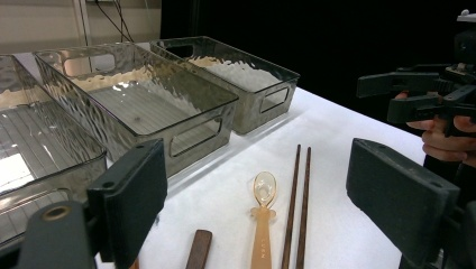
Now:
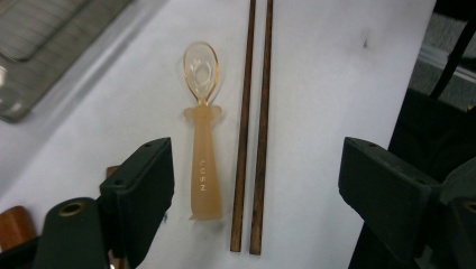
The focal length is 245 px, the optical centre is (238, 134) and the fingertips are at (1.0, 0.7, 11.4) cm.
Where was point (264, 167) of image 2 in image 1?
[302, 259]
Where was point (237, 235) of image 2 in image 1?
out of view
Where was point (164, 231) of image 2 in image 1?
out of view
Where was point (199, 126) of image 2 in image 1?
[261, 219]
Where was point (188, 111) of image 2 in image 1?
[253, 209]
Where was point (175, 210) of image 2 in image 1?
out of view
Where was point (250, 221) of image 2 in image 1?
out of view
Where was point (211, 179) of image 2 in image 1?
[268, 253]
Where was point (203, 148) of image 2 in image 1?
[264, 232]
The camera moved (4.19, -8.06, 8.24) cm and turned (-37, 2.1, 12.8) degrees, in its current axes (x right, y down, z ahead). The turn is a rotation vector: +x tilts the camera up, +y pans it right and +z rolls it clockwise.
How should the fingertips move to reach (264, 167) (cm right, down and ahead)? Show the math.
Same point in image 1: (302, 259)
Lens distortion: small
Corrected for the turn = (302, 259) rotated by (37, -2.1, -12.8) degrees = (294, 77)
Disparity in y = 77 − 167 = -90 px
Pixels from centre = 77 − 134 = -57 px
Depth = (focal length × move down − pixels from centre × move ahead) / disparity = (245 × (-8.06) − (-57) × 8.24) / (-90) = (-1974.7 − (-469.68)) / (-90) = -1505.02 / (-90) = 16.7 cm
Right of the camera = (x − centre x) × depth / focal length = (264 − 238) × 16.7 / 245 = 1.8 cm
Down from the camera = (y − centre y) × depth / focal length = (167 − 134) × 16.7 / 245 = 2.2 cm
From the fingertips = (right, down, depth) − fingertips = (1.8, 2.2, 16.7) − (1.0, 0.7, 11.4) = (0.8, 1.5, 5.3) cm
Would closing now pinch that exact spot? no
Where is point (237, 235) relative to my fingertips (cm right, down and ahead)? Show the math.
Same point in image 1: out of view, so can't triangulate
Depth ≈ 15.7 cm
Right of the camera = (x − centre x) × depth / focal length = (237 − 238) × 15.7 / 245 = -0.1 cm
Down from the camera = (y − centre y) × depth / focal length = (235 − 134) × 15.7 / 245 = 6.5 cm
From the fingertips = (right, down, depth) − fingertips = (-0.1, 6.5, 15.7) − (1.0, 0.7, 11.4) = (-1.1, 5.8, 4.3) cm
Would closing now pinch that exact spot? no
